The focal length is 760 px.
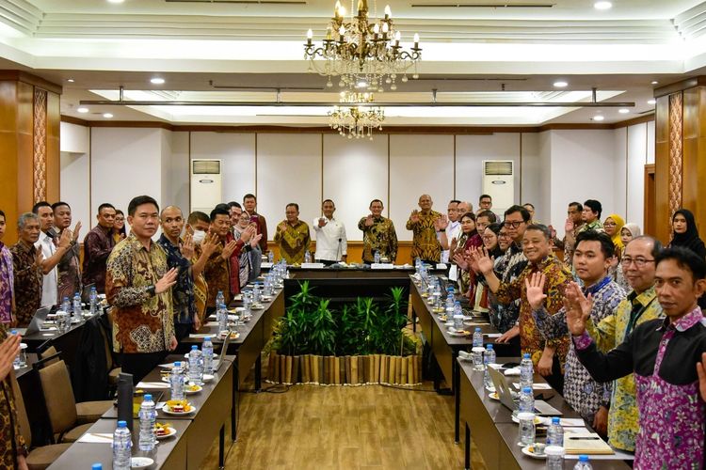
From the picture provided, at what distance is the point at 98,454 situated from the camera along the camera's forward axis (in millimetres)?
3047

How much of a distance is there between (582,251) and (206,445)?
214 cm

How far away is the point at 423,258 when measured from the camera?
10.9m

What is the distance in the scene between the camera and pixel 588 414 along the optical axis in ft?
12.2

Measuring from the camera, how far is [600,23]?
8188 millimetres

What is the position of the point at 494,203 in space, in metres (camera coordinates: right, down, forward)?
(2.65, -0.59, 14.27)

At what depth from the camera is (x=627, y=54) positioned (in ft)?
27.6

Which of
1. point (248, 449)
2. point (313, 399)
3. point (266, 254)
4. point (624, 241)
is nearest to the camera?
point (248, 449)

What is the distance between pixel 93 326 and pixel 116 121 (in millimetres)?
9186

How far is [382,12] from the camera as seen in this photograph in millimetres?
7984

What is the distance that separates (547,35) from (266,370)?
468 centimetres

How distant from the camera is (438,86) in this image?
928 cm

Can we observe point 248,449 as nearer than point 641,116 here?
Yes

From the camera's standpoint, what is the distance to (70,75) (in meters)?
8.45

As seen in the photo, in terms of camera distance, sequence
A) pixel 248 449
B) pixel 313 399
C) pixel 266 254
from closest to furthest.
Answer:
pixel 248 449, pixel 313 399, pixel 266 254

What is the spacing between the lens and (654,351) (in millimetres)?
2658

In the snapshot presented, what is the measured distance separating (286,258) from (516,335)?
6145mm

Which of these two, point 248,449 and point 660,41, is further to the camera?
point 660,41

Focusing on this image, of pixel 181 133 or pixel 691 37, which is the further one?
pixel 181 133

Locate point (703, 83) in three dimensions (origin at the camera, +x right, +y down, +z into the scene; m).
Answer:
(3.89, -1.69, 8.45)

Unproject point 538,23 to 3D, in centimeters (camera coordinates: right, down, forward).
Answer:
(199, -226, 814)

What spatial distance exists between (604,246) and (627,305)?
0.60 m

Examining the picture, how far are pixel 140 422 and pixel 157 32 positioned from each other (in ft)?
19.5
